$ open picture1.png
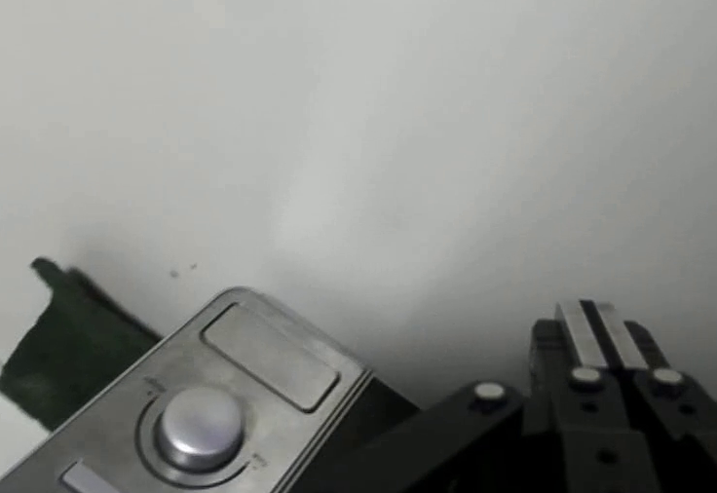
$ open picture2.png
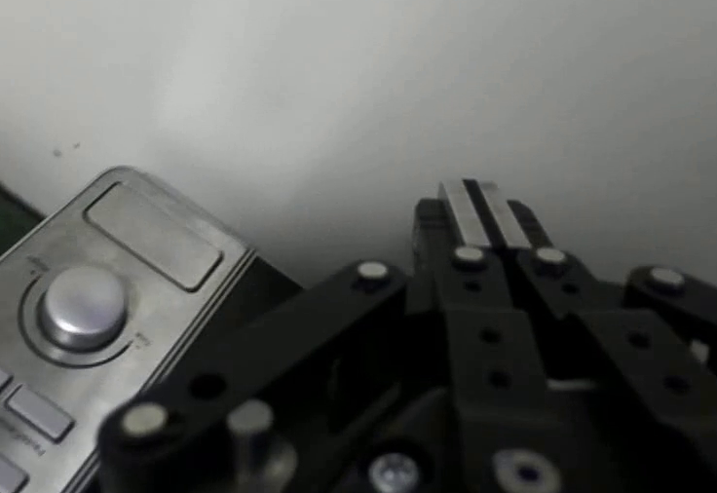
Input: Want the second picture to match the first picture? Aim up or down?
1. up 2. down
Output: 1. up
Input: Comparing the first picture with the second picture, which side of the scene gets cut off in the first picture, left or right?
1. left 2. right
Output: 2. right
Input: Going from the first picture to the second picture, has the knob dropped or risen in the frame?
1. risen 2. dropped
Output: 1. risen
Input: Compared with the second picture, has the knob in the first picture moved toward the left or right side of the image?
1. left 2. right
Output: 2. right
